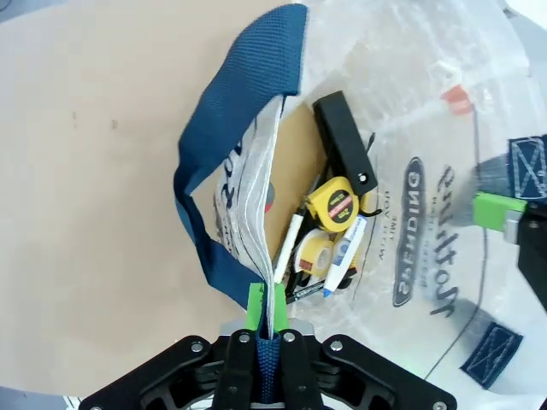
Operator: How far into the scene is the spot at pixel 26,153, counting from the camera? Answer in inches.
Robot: Approximately 11.9 in.
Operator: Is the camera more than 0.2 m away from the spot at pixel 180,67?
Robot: Yes.
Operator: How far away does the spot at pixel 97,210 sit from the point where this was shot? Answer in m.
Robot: Approximately 0.343 m.
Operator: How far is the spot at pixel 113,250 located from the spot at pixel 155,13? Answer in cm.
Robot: Approximately 30.5 cm.
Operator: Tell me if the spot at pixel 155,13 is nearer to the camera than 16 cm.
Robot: No.
